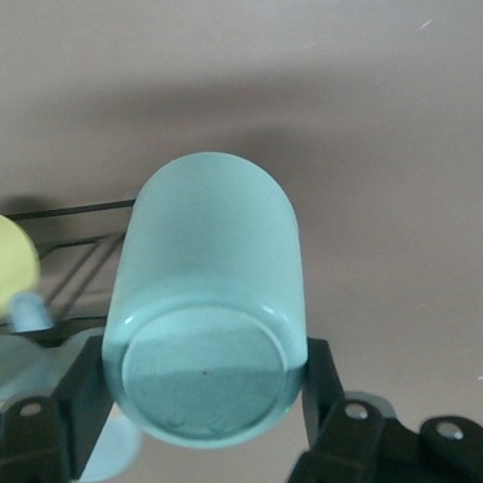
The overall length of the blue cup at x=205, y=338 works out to 4 inches.
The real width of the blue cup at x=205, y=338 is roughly 2 inches.
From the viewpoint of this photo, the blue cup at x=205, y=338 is 5 inches away.
